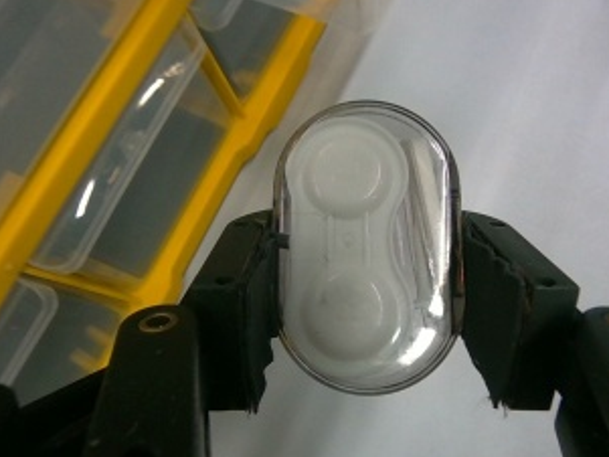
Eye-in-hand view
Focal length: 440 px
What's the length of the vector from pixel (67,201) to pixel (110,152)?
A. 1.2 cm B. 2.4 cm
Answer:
B.
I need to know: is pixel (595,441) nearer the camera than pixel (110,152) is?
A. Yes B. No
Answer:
A.
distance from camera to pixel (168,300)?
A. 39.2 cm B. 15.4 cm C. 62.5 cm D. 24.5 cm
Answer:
D.
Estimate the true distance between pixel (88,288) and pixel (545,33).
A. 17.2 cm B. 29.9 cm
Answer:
B.
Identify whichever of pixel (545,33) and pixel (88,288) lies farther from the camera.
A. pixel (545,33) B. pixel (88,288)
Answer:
A.
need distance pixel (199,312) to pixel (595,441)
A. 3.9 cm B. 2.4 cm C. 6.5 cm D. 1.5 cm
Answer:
C.
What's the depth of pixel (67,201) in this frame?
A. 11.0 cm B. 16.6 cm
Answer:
B.
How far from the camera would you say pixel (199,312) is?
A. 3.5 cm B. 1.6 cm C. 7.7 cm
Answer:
C.
